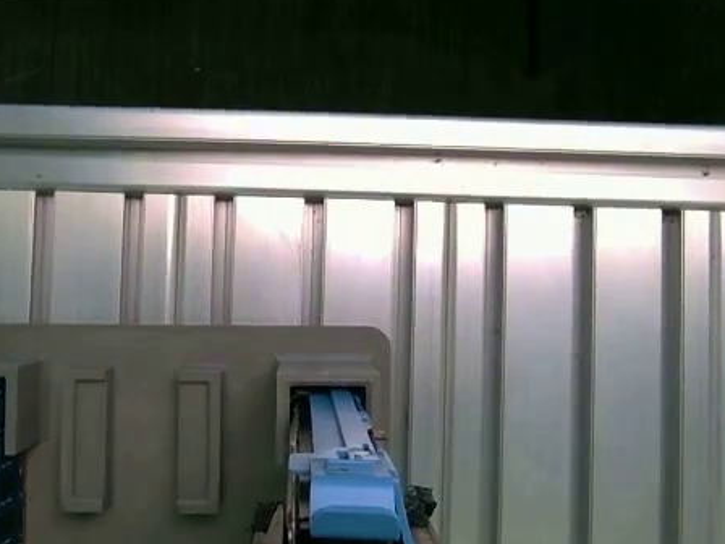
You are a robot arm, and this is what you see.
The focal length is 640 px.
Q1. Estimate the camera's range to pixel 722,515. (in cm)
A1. About 29.9 centimeters from the camera.

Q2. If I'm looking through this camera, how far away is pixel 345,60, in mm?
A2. 1077 millimeters or so.

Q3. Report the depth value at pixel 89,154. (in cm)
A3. About 27.1 centimeters from the camera.

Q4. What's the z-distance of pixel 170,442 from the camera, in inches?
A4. It's roughly 10.4 inches from the lens.

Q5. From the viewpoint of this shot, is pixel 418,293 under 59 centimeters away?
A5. Yes.

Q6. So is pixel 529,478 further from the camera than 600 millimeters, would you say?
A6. No.

